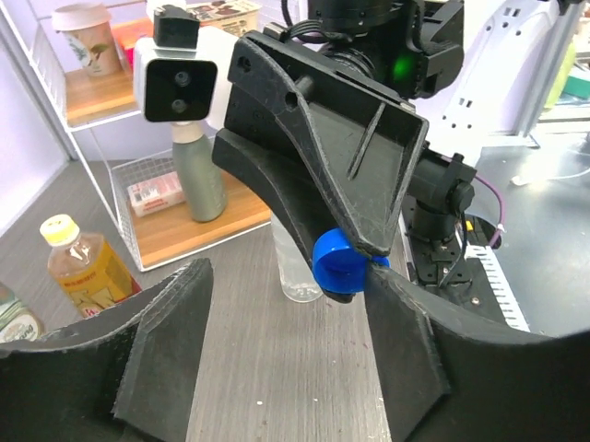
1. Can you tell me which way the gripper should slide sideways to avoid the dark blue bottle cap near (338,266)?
Left.
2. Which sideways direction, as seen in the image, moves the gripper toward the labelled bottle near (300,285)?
Right.
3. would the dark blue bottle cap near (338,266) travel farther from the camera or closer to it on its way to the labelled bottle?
Farther.
